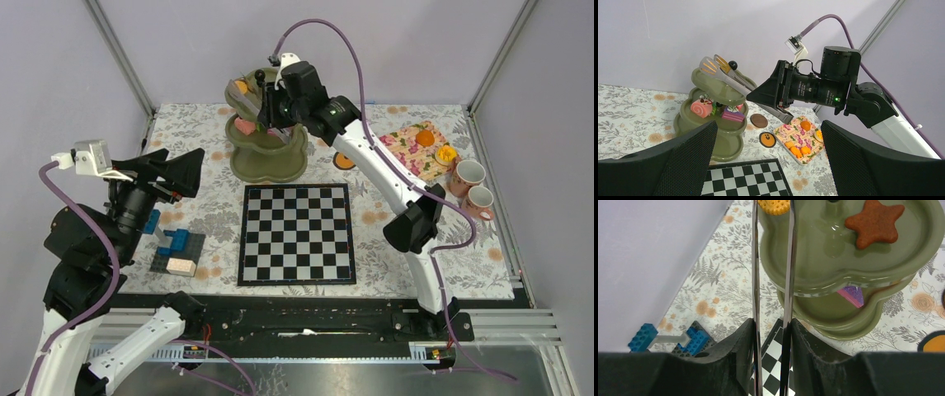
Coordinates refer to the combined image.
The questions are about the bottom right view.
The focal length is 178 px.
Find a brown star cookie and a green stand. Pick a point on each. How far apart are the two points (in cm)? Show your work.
Brown star cookie: at (874, 224), depth: about 17.0 cm
Green stand: at (827, 269), depth: about 18.9 cm
Offset across the image: about 5.8 cm
Depth offset = 18.9 - 17.0 = 1.9 cm
Distance = sqrt(offset across the image^2 + depth offset^2) = sqrt(5.8^2 + 1.9^2) = 6.1 cm
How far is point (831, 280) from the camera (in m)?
0.179
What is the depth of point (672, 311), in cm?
58.3
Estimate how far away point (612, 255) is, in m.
0.440
